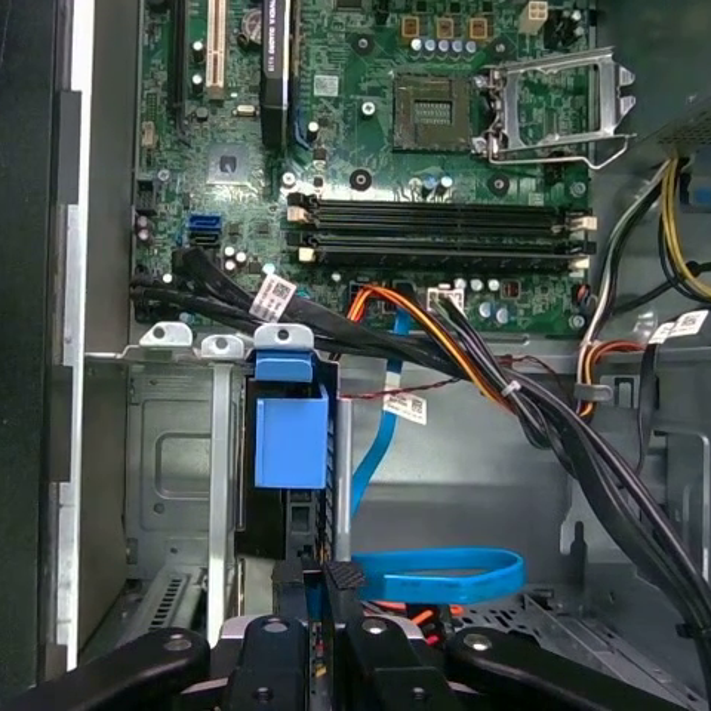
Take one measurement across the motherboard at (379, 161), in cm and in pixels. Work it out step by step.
Actual span ≈ 24.5 cm
Edges: (139, 150), (587, 171)
Span in the image = √((587 - 139)² + (171 - 150)²) = 448 px
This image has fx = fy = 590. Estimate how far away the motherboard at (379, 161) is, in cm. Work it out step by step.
Distance = focal length · actual span / span in the image = 590 · 24.5 / 448 = 32.3 cm
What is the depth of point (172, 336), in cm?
17.0
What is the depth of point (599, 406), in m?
0.294
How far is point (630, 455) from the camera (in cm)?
26.0
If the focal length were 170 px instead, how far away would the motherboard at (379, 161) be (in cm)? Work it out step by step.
Distance = focal length · actual span / span in the image = 170 · 24.5 / 448 = 9.3 cm
